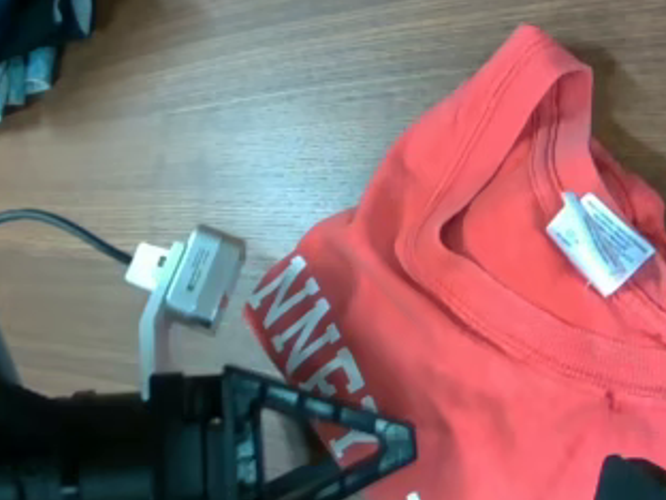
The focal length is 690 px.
What is the length of the small white tag near (605, 246) at its widest or tallest, whichever is longer? Round it. Tell me briefly.
around 4 cm

Between the small white tag near (605, 246) and the T-shirt near (427, 317), how far is it? Round it. Answer in a sentence.
They're about 8 cm apart.

Does the small white tag near (605, 246) surpass 1 cm in width? (yes/no)
Yes.

Given the T-shirt and the small white tag near (605, 246), return the one farther from the camera. Answer in a sentence.
The T-shirt is further away.

